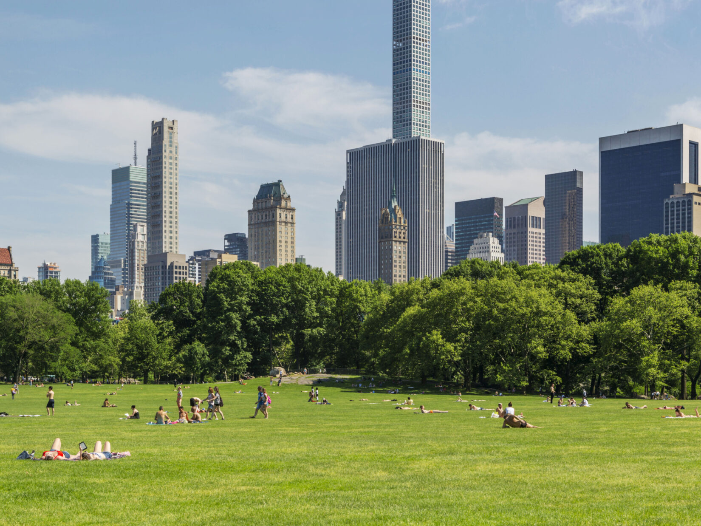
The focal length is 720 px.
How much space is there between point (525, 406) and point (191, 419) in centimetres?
2622

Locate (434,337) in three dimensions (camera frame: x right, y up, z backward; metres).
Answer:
(8.75, -7.74, -74.62)

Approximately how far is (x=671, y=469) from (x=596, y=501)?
184 inches

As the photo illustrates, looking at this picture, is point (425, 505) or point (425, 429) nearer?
point (425, 505)

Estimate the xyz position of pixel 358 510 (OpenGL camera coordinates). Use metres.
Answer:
(0.17, -5.20, -15.12)

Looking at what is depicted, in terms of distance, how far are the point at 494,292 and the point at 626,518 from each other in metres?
62.8

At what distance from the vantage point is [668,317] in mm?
63438

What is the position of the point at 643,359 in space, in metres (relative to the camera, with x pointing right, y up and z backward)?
(24.96, -8.25, -61.34)

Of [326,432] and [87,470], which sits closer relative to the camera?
[87,470]

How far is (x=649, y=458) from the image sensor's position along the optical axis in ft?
69.2

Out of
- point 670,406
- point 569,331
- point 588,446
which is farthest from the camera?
point 569,331

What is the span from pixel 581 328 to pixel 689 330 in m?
9.78

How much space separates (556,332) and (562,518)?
190 feet

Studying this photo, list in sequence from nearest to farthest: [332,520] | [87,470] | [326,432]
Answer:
[332,520]
[87,470]
[326,432]

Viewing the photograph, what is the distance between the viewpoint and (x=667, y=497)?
51.9ft

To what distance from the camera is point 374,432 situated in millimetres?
29828

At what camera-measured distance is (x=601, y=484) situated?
17297mm

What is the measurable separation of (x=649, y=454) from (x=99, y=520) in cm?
1600

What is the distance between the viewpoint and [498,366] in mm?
74000

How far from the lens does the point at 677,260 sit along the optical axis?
75.1 meters

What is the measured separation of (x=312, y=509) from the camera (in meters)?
15.2

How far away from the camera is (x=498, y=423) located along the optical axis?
3572cm
